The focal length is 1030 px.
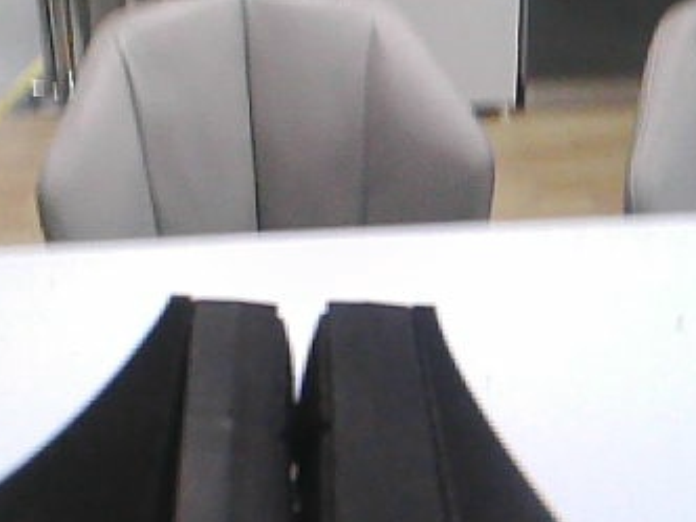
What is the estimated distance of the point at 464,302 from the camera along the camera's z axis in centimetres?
83.2

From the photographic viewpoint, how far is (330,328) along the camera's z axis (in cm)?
10.7

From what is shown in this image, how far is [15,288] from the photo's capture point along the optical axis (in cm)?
87.2

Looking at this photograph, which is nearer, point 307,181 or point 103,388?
point 103,388

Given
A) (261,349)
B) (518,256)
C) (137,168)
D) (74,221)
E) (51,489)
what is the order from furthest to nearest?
1. (137,168)
2. (74,221)
3. (518,256)
4. (261,349)
5. (51,489)

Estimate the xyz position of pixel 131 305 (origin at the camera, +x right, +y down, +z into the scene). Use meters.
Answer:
(-0.177, 0.036, 0.840)

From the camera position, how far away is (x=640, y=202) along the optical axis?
1038 millimetres

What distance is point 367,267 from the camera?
89.4 cm

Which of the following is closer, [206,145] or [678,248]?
[678,248]

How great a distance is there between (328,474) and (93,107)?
1.088m

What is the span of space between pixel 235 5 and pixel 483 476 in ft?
3.833

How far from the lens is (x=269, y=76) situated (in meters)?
1.207

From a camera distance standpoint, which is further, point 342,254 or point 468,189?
point 468,189

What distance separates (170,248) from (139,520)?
874mm

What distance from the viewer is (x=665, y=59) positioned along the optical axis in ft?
3.677

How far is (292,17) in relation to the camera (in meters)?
1.195

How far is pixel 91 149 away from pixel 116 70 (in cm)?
10.8

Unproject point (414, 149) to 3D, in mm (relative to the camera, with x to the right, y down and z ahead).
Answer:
(75, -125, 1156)

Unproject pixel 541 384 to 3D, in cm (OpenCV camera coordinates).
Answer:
(13.2, 8.3, 72.5)

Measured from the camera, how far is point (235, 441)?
9.1 centimetres

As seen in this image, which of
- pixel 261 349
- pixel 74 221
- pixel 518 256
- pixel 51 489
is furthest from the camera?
pixel 74 221

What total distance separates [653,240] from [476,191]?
9.48 inches
